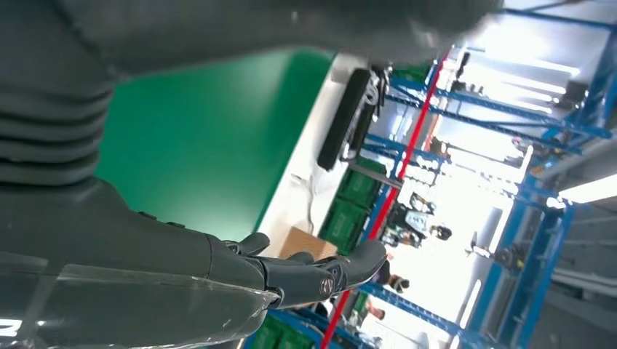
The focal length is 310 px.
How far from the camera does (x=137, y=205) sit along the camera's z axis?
1.406ft

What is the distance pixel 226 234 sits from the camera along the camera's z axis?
65.4 centimetres
